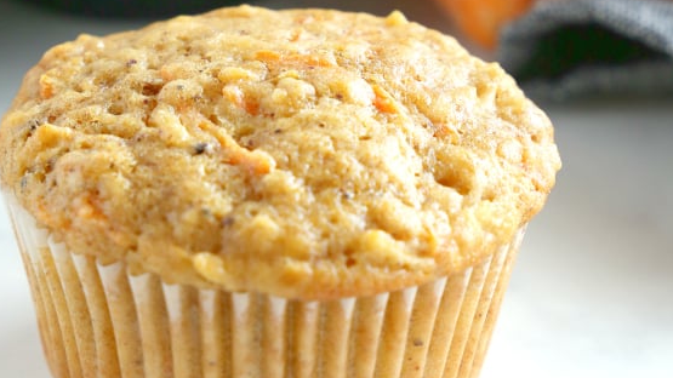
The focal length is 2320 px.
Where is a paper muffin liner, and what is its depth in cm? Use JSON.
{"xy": [256, 360], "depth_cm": 31.5}
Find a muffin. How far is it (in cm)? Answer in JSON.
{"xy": [267, 229], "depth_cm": 30.4}
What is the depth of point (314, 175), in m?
0.312
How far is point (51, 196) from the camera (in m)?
0.313
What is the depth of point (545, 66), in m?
0.414
